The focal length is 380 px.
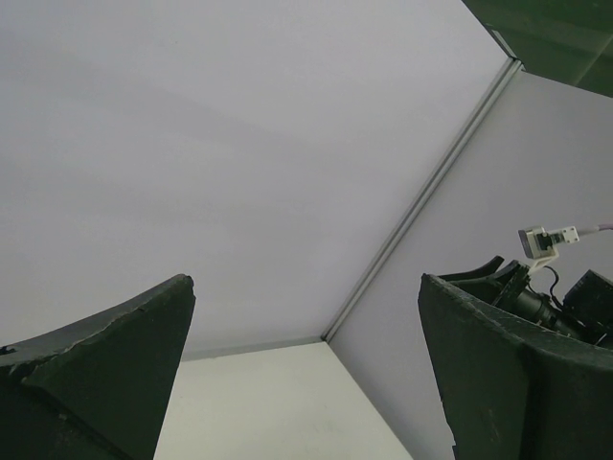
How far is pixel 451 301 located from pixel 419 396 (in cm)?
100.5

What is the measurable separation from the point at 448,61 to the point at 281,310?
2.374 ft

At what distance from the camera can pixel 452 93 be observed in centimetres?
88.3

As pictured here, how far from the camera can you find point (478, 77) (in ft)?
2.954

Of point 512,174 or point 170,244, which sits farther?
point 512,174

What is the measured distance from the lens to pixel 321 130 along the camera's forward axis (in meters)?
0.737

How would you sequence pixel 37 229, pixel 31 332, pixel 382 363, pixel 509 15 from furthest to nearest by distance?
pixel 509 15
pixel 382 363
pixel 31 332
pixel 37 229

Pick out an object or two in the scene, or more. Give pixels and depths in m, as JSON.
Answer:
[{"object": "metal corner post", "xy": [421, 201], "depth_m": 1.035}]

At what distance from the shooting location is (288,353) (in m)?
1.065

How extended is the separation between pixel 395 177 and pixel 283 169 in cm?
34.2

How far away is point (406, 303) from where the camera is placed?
41.31 inches

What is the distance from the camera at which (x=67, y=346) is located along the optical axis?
0.248 feet

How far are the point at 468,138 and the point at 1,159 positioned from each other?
96.4cm

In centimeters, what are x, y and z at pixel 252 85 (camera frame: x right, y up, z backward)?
(-8.8, 23.9, -60.5)

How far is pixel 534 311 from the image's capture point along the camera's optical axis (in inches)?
18.92

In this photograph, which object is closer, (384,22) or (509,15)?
(384,22)

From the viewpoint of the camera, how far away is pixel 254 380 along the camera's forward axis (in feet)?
3.004

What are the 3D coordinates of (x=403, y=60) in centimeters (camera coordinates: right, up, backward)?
(19.4, 34.6, -74.6)
